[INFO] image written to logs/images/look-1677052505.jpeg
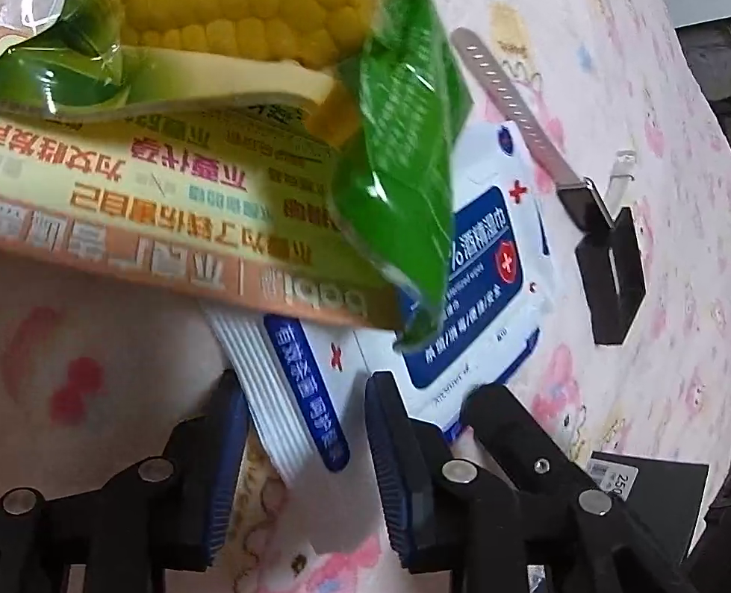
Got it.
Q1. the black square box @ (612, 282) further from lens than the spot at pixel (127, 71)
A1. yep

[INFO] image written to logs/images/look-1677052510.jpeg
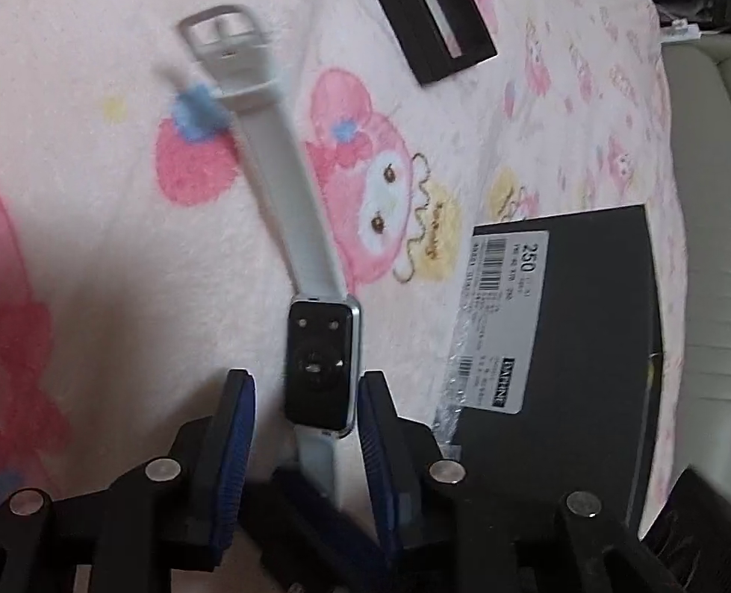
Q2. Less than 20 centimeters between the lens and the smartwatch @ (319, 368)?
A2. yep

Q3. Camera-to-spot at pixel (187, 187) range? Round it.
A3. 11 centimeters

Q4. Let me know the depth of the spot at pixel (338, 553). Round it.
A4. 11 centimeters

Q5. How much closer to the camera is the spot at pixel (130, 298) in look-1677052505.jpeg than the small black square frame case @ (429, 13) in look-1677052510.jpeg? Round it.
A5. 8 centimeters

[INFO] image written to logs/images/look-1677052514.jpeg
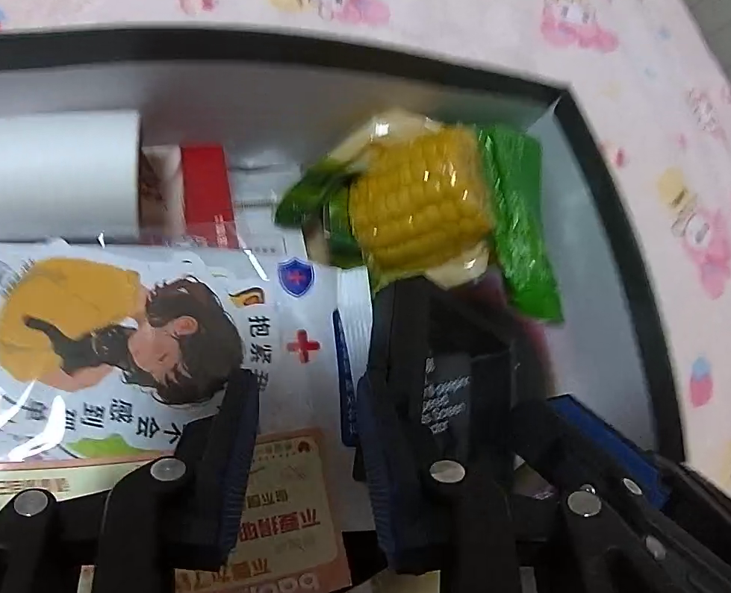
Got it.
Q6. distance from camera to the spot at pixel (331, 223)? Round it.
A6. 17 centimeters

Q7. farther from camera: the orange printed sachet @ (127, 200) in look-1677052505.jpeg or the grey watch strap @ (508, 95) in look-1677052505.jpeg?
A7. the grey watch strap

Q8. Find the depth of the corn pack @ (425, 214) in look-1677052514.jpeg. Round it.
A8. 16 centimeters

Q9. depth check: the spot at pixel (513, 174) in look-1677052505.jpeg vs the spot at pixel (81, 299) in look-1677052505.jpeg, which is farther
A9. the spot at pixel (513, 174) in look-1677052505.jpeg

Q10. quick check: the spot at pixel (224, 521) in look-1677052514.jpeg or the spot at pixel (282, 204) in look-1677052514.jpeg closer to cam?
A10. the spot at pixel (224, 521) in look-1677052514.jpeg

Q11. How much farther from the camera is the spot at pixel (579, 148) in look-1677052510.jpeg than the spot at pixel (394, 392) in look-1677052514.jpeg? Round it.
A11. 35 centimeters

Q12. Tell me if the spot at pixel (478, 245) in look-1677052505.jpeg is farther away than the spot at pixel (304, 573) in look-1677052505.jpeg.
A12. yep

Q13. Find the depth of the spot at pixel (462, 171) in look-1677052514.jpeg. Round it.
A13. 15 centimeters

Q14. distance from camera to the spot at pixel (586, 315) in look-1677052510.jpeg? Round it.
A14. 20 centimeters

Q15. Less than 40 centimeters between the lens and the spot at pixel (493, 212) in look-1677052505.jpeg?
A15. yep

